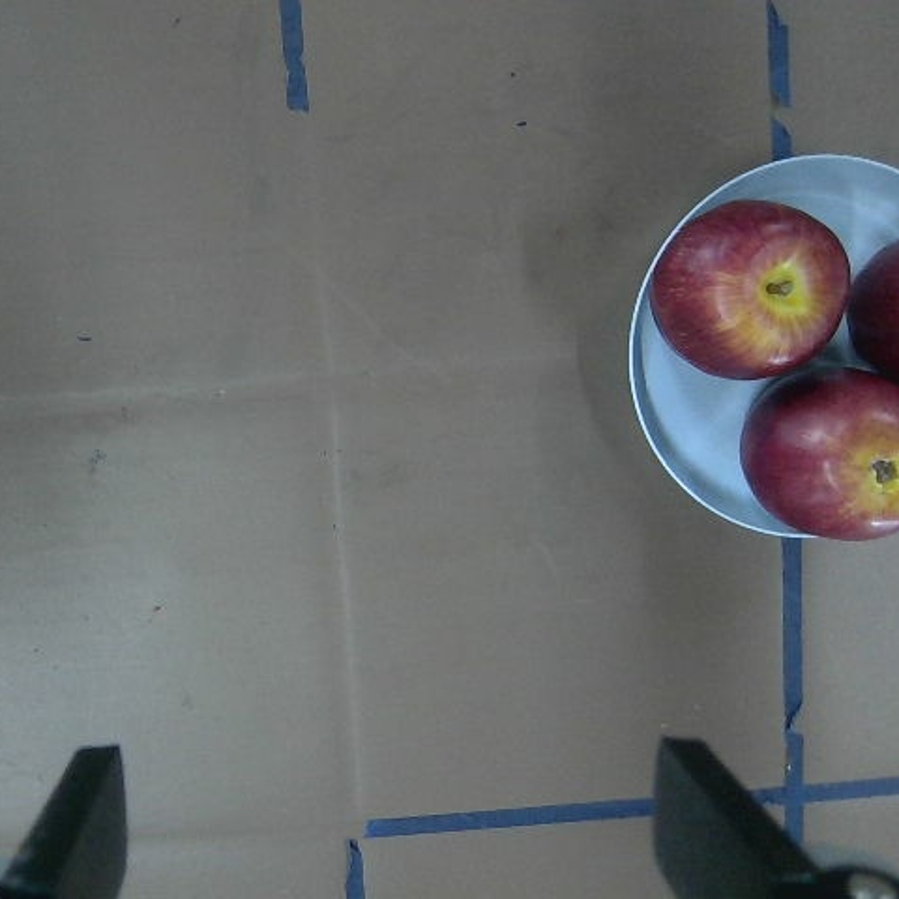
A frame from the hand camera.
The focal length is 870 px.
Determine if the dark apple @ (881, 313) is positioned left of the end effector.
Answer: No
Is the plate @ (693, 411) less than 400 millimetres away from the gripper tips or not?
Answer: Yes
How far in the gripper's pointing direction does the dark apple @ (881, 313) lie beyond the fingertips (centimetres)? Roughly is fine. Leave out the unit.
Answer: 23
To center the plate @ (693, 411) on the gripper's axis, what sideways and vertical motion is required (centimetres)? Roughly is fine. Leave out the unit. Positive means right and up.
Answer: (17, 5)
